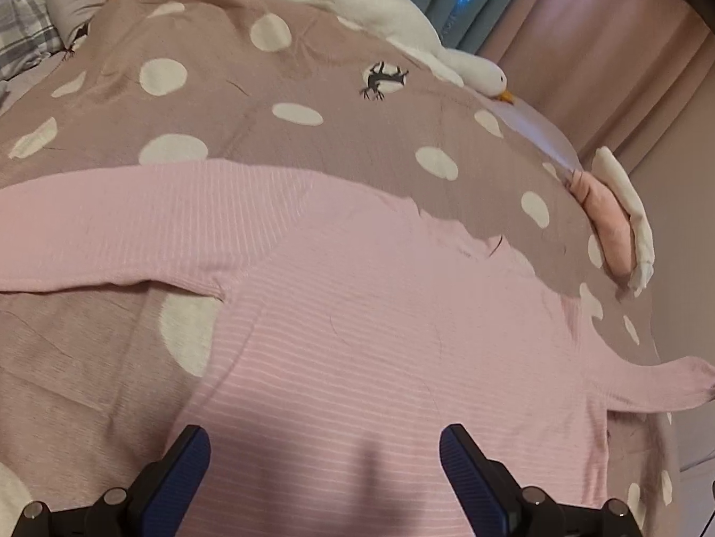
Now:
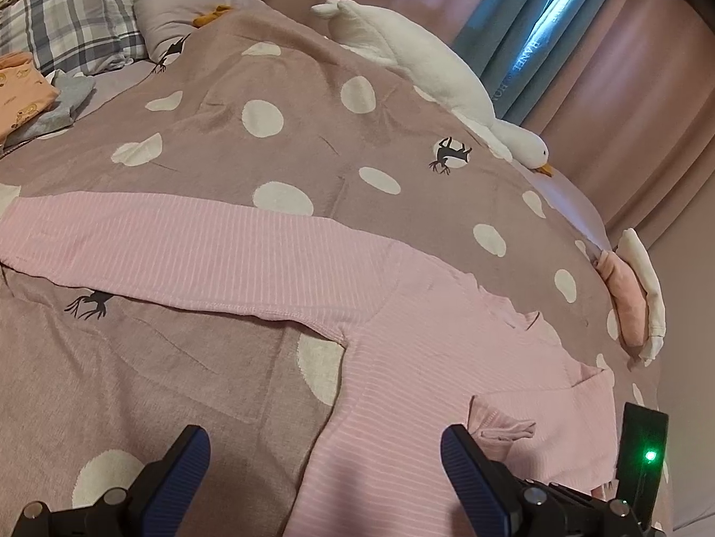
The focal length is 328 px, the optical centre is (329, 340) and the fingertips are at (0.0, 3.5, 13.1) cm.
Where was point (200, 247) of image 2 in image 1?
[73, 219]
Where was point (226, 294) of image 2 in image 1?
[90, 264]
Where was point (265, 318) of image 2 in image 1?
[122, 283]
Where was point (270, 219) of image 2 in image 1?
[150, 172]
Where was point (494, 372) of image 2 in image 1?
[444, 311]
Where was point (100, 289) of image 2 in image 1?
out of view
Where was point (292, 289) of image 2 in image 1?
[161, 243]
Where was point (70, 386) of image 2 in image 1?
out of view
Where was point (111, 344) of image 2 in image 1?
out of view
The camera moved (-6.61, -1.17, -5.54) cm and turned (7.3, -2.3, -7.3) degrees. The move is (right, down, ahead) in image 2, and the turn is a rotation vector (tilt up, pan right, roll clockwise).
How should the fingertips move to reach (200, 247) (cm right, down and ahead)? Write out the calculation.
Same point in image 1: (73, 219)
Lens distortion: too large to triangulate
Depth ≈ 25.1 cm
Right of the camera ≈ -10.8 cm
Down from the camera ≈ -7.8 cm
Offset = (right, down, depth) - fingertips = (-10.8, -7.8, 25.1) - (0.0, 3.5, 13.1) = (-10.8, -11.3, 12.0) cm
If I closed now, would that point be between the fingertips? no
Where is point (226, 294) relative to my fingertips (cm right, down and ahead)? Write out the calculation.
Same point in image 1: (90, 264)
Lens distortion: too large to triangulate
Depth ≈ 23.6 cm
Right of the camera ≈ -7.8 cm
Down from the camera ≈ -3.5 cm
Offset = (right, down, depth) - fingertips = (-7.8, -3.5, 23.6) - (0.0, 3.5, 13.1) = (-7.8, -7.0, 10.5) cm
If I closed now, would that point be between the fingertips? no
